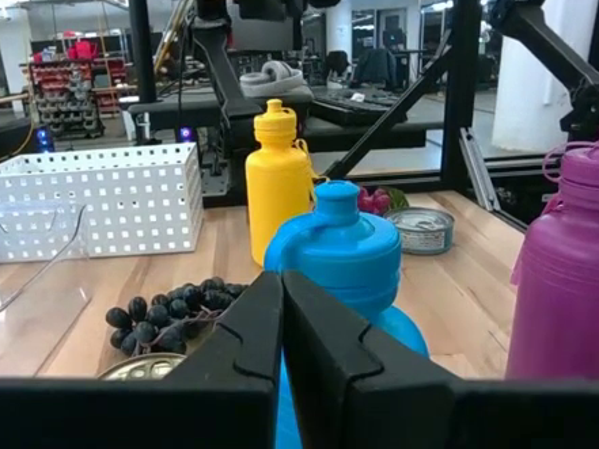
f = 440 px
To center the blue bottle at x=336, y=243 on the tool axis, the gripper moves 31 millimeters to the right and 25 millimeters down.
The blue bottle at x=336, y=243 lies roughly 88 millimeters from the fingertips.
